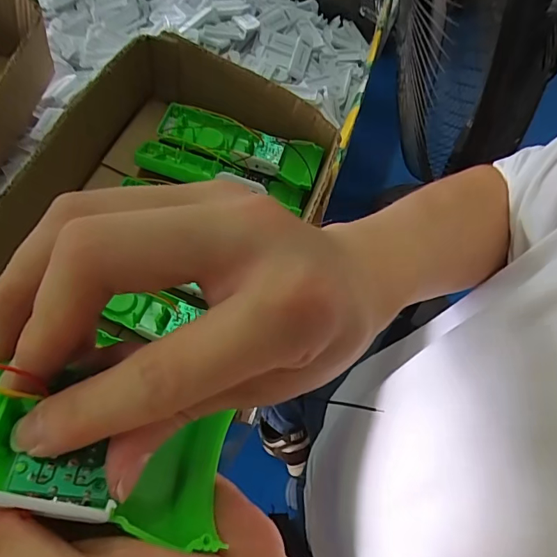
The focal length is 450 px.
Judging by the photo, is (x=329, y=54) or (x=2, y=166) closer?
(x=2, y=166)

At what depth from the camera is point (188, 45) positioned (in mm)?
407

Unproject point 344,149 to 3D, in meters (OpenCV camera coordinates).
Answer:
(0.070, -0.138, 0.474)

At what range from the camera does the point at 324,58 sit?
54.1cm

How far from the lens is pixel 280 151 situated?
432 millimetres

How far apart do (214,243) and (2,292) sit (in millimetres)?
61

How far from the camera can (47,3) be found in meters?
0.641

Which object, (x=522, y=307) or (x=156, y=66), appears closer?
(x=522, y=307)

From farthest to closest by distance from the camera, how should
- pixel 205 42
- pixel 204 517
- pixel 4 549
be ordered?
pixel 205 42 → pixel 204 517 → pixel 4 549

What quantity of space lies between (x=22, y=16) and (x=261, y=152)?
268 millimetres

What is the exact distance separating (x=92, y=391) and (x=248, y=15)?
0.542 meters

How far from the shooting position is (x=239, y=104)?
17.39 inches

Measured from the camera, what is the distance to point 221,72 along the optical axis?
418 mm

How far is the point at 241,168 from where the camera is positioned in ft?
1.421

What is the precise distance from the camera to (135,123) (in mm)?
476

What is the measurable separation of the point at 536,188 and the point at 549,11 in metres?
0.189

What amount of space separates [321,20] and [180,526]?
61.7cm

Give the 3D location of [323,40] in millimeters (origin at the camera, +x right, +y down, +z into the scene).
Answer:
(55, -291, 542)

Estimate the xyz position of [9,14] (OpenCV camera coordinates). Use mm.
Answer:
(-267, -262, 437)

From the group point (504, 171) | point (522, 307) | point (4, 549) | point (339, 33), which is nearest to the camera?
point (4, 549)

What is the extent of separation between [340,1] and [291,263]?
58.7cm

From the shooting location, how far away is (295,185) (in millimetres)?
434

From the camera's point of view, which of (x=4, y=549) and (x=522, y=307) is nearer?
(x=4, y=549)
